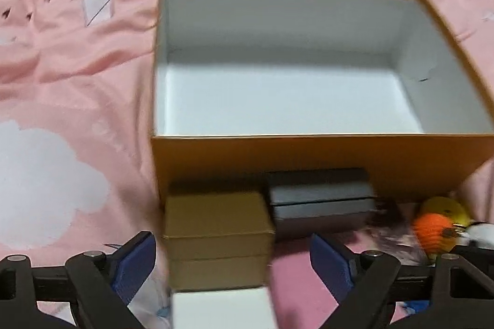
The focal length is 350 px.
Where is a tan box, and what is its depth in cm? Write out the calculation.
Position in the image: (217, 220)
Endpoints: (164, 243), (273, 239)
Span in pixels = sqrt((273 - 164)**2 + (243 - 239)**2) = 109 px
True span ~ 6.1 cm
Depth = focal length * true span / span in pixels = 350 * 6.1 / 109 = 19.6 cm
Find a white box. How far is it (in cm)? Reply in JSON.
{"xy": [222, 310], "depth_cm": 19.3}
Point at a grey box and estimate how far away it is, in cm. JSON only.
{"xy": [320, 202], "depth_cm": 22.6}
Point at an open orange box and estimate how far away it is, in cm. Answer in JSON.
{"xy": [325, 155], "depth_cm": 22.8}
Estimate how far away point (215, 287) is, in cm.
20.0
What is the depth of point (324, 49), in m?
0.425
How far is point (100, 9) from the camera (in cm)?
42.5
